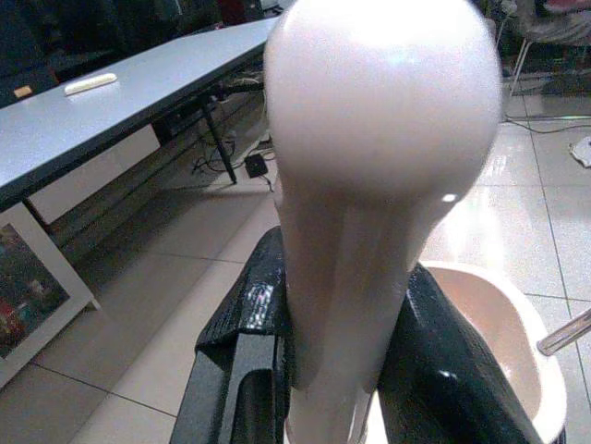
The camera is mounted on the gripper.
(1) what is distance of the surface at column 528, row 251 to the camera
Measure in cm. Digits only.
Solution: 105.8
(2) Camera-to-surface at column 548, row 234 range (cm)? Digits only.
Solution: 109.3
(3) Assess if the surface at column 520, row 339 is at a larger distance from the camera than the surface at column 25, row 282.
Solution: no
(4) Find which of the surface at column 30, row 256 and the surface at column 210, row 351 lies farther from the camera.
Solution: surface at column 30, row 256
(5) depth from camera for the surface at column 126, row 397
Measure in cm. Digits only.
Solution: 96.5
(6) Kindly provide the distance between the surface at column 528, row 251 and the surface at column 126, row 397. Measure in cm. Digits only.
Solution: 115.7
